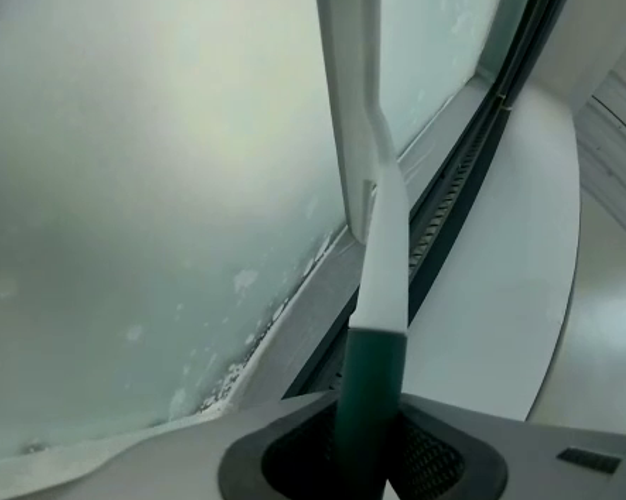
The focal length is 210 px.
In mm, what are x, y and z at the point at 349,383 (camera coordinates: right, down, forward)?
(12, 50, 69)

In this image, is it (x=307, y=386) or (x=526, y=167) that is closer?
(x=307, y=386)

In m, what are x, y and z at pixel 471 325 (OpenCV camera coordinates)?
(0.205, 0.094, 0.217)

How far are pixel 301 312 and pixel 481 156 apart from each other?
12.15 inches

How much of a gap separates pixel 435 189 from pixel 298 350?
229 millimetres

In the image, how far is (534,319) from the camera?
19.6 centimetres

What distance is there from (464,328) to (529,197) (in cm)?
30.9

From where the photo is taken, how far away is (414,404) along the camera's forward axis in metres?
0.066

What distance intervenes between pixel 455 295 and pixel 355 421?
0.819ft

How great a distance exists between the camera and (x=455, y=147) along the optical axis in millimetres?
240

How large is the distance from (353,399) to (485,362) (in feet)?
0.838

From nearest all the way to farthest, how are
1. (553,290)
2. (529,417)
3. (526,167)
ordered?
(529,417)
(553,290)
(526,167)

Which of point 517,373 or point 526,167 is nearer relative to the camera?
point 517,373

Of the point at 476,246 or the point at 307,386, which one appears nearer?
the point at 307,386

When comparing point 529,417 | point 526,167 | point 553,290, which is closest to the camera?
point 529,417

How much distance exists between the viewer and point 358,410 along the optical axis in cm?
6.4

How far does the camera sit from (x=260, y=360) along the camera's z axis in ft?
0.592

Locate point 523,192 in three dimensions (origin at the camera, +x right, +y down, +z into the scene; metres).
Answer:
(0.388, -0.132, 0.290)

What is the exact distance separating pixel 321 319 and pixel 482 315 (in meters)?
0.222

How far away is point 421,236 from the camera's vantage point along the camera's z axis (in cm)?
20.4

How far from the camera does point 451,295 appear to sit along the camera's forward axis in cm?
24.1

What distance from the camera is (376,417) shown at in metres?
0.062

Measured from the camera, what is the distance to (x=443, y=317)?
0.231m
